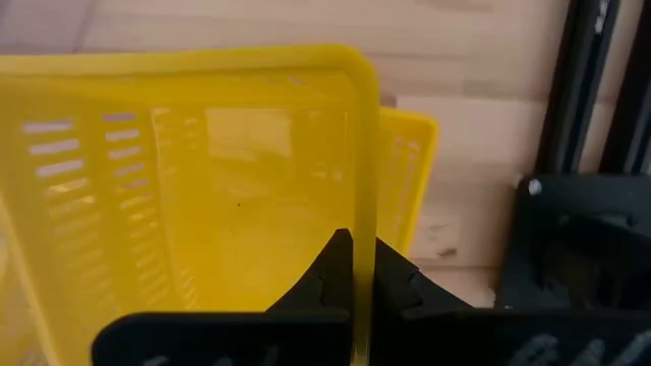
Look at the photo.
### Can you tell how far the yellow basket at [193, 174] is from the camera? Roughly is fine.
20 cm.

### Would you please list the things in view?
Yellow slotted plastic baskets, black gripper parts, black rails, light wooden surface.

### What's the depth of the spot at pixel [627, 177] in this frame? Roughly is fine.
25 cm.

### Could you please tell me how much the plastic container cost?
Sorry, the photo can't show its price.

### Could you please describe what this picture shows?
A close-up view shows yellow plastic baskets with slotted sides on a light wooden surface, with black gripper parts at the bottom and black equipment on the right.

### Which object lies further away from the lens, the spot at pixel [126, 283] or the spot at pixel [436, 273]?
The spot at pixel [436, 273].

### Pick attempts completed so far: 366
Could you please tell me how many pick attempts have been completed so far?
So far, 366 pick attempts have been completed.

